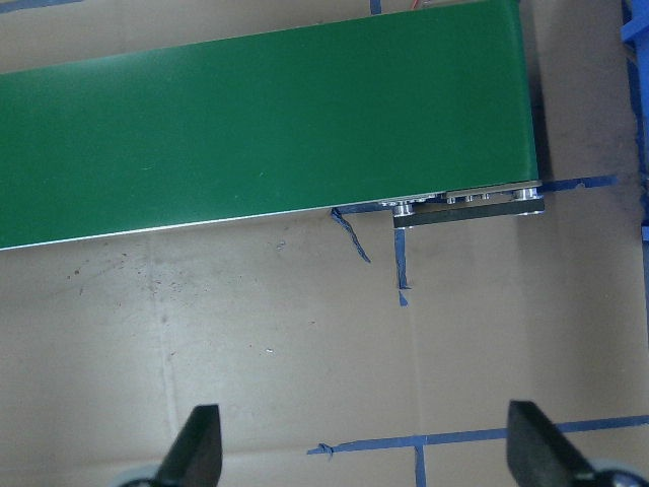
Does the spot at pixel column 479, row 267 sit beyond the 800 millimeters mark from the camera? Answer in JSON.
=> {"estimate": false}
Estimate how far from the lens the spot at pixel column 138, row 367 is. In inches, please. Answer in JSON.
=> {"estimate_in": 19.1}
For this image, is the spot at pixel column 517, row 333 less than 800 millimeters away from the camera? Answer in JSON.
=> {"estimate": true}
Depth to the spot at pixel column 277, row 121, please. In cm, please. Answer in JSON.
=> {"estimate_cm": 39.7}
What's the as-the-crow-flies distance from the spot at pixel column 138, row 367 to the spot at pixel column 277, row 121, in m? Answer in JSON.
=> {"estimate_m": 0.290}
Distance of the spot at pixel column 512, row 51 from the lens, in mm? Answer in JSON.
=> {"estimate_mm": 387}
